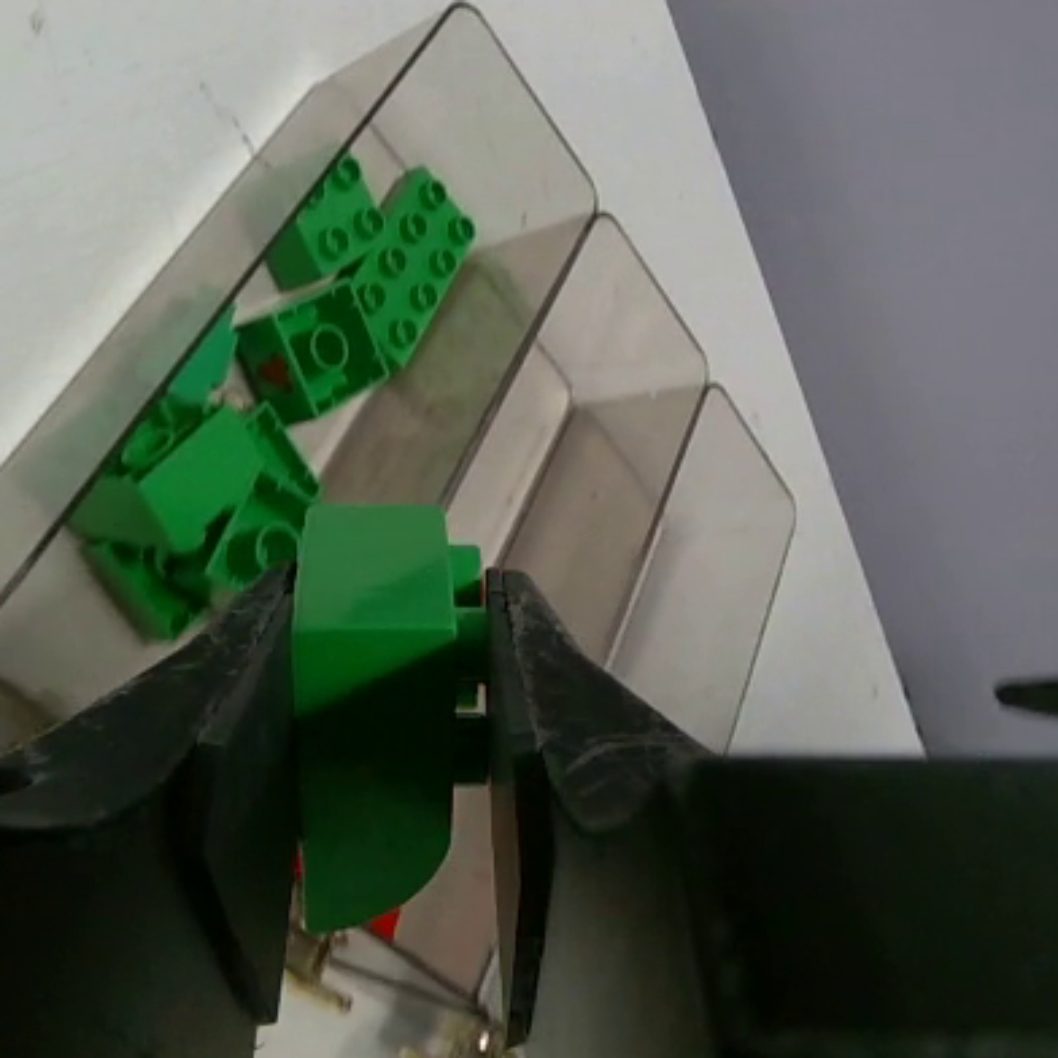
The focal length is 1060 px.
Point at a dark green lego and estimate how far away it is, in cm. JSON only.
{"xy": [336, 230], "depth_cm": 30.5}
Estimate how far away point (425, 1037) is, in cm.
30.8
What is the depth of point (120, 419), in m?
0.221
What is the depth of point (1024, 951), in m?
0.030
